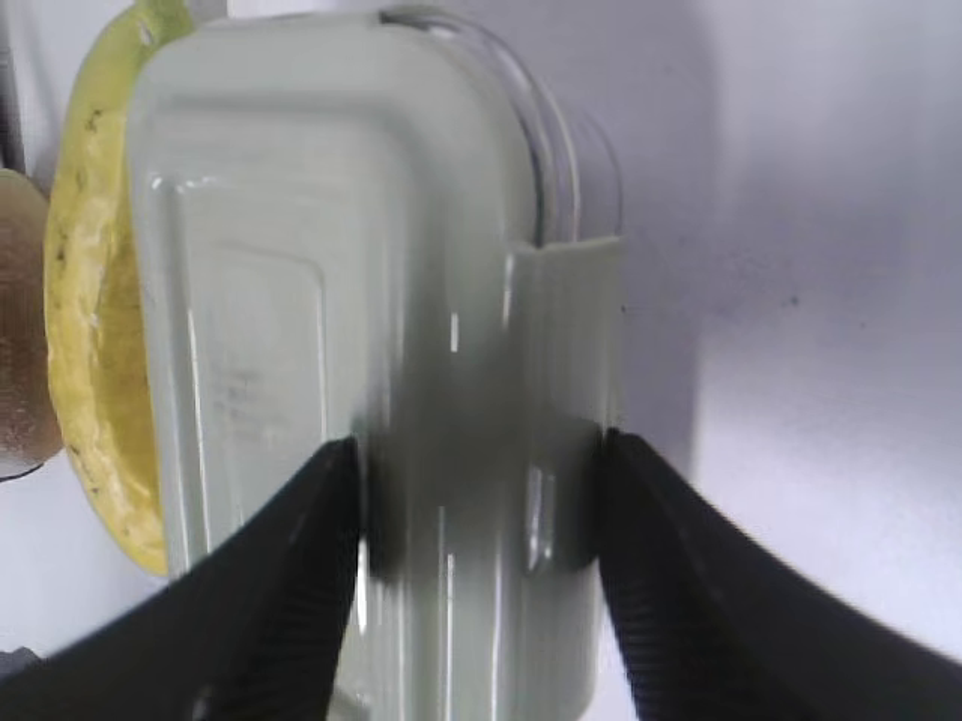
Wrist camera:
* **offset from gripper axis to the box at column 302, row 301:** left 2.7 cm, up 3.0 cm
* **the banana at column 90, row 346 offset left or right of the gripper:** left 11.8 cm
* **forward distance from fingertips along the gripper's axis to the banana at column 90, row 346:** 11.2 cm
